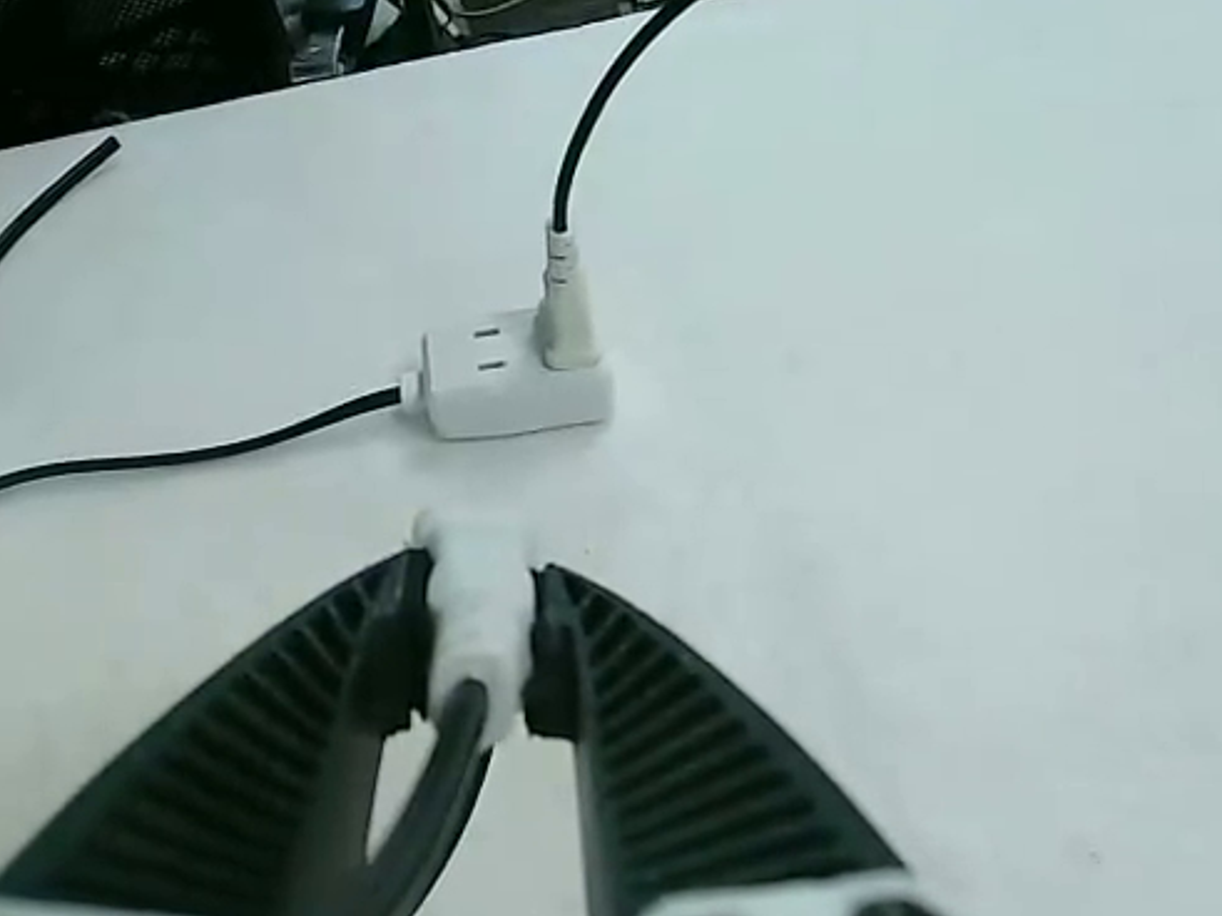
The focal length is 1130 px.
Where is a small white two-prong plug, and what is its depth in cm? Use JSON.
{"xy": [474, 558], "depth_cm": 12.9}
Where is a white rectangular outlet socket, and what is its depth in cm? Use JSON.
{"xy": [499, 394], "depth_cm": 28.6}
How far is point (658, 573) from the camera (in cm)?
26.7
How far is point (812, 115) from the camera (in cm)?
35.7
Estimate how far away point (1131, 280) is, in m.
0.299
